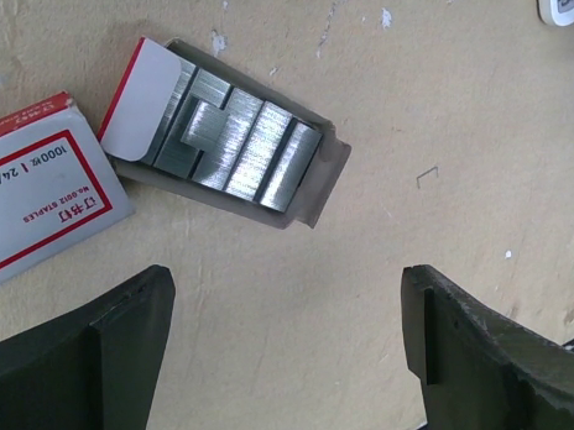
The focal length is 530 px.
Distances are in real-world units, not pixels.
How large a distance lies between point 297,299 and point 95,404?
0.447 feet

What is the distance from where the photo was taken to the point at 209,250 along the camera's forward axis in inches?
7.86

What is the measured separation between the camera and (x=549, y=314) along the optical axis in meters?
0.35

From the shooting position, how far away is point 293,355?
24.0cm

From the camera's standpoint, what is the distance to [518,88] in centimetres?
25.6

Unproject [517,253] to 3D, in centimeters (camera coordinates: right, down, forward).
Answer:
(13.6, 2.3, 30.5)

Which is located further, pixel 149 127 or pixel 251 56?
pixel 251 56

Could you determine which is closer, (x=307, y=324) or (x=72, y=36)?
(x=72, y=36)

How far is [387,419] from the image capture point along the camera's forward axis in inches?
11.59

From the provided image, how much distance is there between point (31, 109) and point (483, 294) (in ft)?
0.82

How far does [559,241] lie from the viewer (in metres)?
0.33

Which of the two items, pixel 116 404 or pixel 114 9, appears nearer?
pixel 116 404

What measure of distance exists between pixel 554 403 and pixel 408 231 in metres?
0.19

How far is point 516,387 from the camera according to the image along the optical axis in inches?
2.85

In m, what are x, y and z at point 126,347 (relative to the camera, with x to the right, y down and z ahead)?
(-0.033, 0.028, 0.114)

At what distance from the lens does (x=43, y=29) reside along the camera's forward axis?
0.486 ft

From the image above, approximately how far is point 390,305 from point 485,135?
9.7 centimetres

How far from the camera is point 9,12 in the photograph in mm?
143

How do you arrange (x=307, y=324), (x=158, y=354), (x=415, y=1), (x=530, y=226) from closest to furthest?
(x=158, y=354) → (x=415, y=1) → (x=307, y=324) → (x=530, y=226)

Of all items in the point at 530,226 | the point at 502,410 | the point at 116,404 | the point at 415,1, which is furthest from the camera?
the point at 530,226

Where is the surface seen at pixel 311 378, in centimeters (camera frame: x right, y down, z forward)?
(1.2, 7.6, 25.1)

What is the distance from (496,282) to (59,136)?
24.9 centimetres

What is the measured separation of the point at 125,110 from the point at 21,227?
4.2cm
